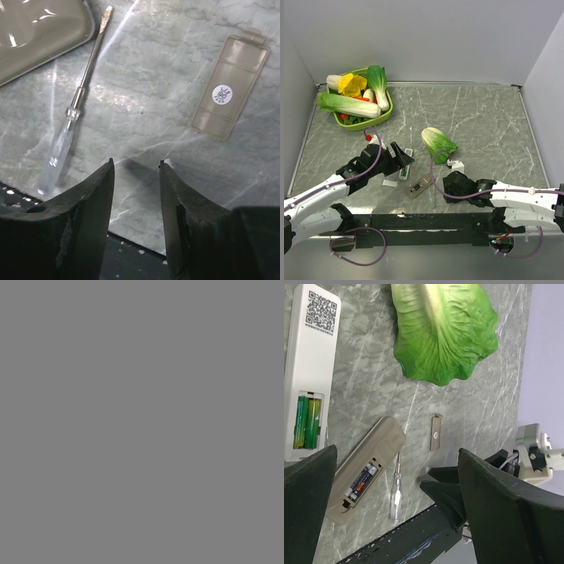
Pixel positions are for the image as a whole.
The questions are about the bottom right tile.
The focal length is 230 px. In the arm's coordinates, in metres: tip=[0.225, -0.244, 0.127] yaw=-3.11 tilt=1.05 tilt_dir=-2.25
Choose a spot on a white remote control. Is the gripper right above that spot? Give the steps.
White remote control: pixel (308, 371)
Going straight down, the gripper lands at: (324, 432)
Error right in the picture ≈ -0.012 m
Error up in the picture ≈ 0.054 m
Picture right, in the arm's axes = (cos(yaw), sin(yaw)) = (cos(-3.11), sin(-3.11)) = (-1.000, -0.032)
Picture up, in the arm's axes = (-sin(yaw), cos(yaw)) = (0.032, -1.000)
Move = error right × picture right + error up × picture up = -0.012 × (-1.000, -0.032) + 0.054 × (0.032, -1.000) = (0.014, -0.054) m
New position = tip + move = (0.225, -0.244) + (0.014, -0.054) = (0.239, -0.298) m
Distance to move = √(0.014² + (-0.054)²) = 0.056 m
Lined up (within 0.02 m)? 0.056 ≥ 0.02, so no
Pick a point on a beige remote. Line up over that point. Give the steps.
Beige remote: pixel (365, 470)
Going straight down, the gripper lands at: (324, 432)
Error right in the picture ≈ 0.048 m
Error up in the picture ≈ -0.051 m
Picture right, in the arm's axes = (cos(yaw), sin(yaw)) = (cos(-3.11), sin(-3.11)) = (-1.000, -0.032)
Picture up, in the arm's axes = (-sin(yaw), cos(yaw)) = (0.032, -1.000)
Move = error right × picture right + error up × picture up = 0.048 × (-1.000, -0.032) + (-0.051) × (0.032, -1.000) = (-0.050, 0.049) m
New position = tip + move = (0.225, -0.244) + (-0.050, 0.049) = (0.175, -0.195) m
Distance to move = √((-0.050)² + 0.049²) = 0.070 m
Lined up before the move (within 0.02 m)? 0.070 ≥ 0.02, so no
